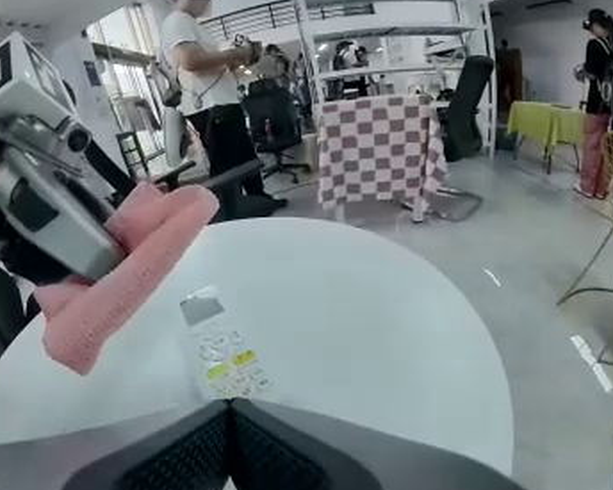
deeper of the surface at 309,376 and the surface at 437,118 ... surface at 437,118
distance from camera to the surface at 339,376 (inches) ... 7.1
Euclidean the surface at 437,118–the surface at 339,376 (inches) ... 65.3
